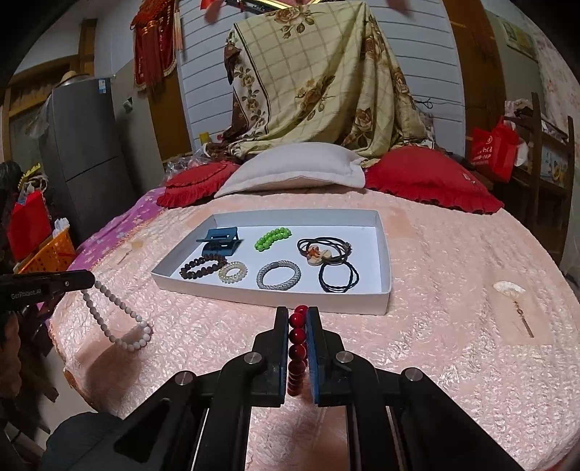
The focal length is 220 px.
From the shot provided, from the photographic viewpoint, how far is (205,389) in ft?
0.205

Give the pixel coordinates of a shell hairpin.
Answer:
[511,294]

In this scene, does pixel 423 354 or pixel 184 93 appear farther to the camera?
pixel 184 93

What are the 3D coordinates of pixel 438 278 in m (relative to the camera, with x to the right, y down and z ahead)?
(0.193, 0.028, 0.248)

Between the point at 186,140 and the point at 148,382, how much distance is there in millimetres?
1586

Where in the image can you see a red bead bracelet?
[297,337]

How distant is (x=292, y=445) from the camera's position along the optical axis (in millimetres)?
126

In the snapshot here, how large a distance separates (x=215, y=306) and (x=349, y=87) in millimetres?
1036

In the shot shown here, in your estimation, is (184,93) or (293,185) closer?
(293,185)

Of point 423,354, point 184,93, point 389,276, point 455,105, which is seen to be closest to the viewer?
point 423,354

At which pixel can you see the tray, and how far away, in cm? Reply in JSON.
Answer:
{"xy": [276, 299], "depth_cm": 24.1}

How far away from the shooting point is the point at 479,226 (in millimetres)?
334

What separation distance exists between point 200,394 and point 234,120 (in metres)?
1.278

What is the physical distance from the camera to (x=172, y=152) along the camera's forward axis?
1368 mm

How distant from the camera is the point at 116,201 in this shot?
47.58 inches

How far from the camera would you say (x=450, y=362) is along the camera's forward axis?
0.505 ft

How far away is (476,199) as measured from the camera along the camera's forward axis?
38.3 cm

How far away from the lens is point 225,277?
30.5 centimetres

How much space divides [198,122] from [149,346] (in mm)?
1509

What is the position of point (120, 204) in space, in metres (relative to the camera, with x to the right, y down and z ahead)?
(-1.258, -0.388, 1.248)
